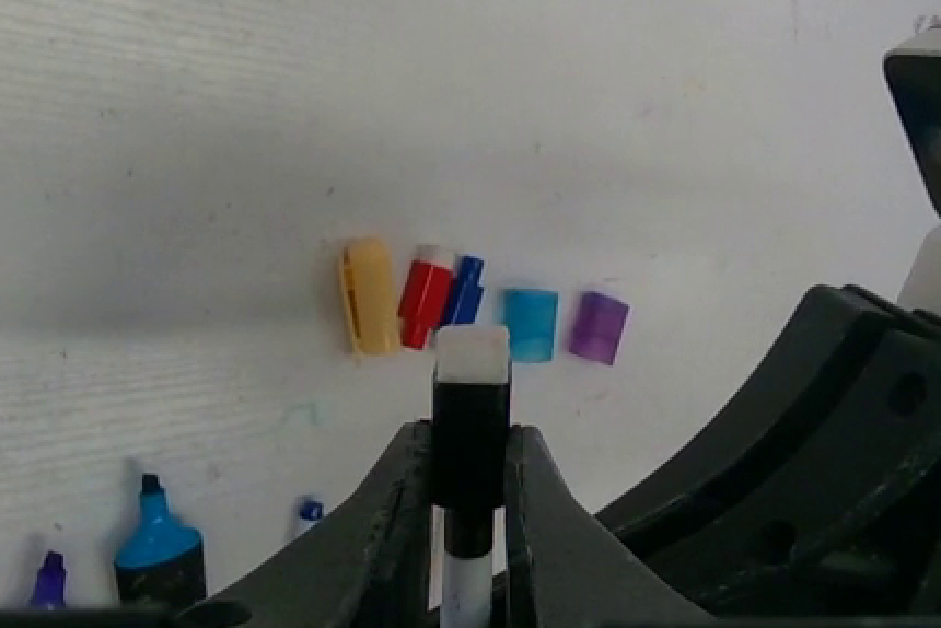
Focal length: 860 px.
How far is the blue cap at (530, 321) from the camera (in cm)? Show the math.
Real size ~ 3.1 cm
Edge pixels: (530, 289), (530, 362)
Size in the image = 362 - 289 = 73 px
Distance from the camera = focal length * real size / size in the image = 860 * 3.1 / 73 = 36.5 cm
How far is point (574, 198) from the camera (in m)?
0.388
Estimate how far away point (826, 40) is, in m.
0.512
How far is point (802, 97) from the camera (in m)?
0.505
